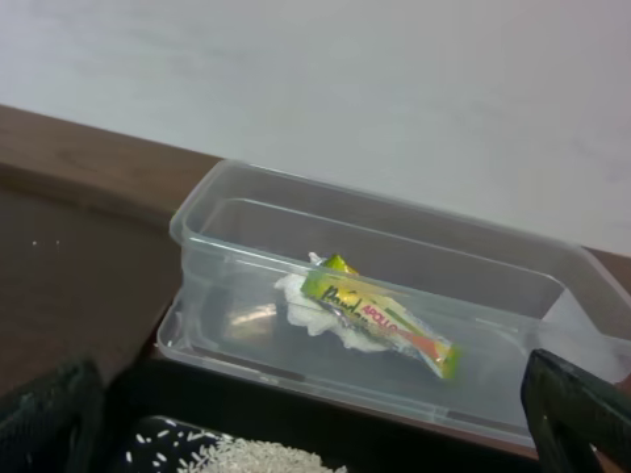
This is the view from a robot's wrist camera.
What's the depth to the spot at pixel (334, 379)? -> 31.0 cm
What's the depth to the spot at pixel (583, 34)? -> 49.8 cm
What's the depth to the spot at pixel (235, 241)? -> 38.4 cm
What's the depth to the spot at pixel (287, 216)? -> 37.1 cm
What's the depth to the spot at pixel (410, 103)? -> 55.4 cm
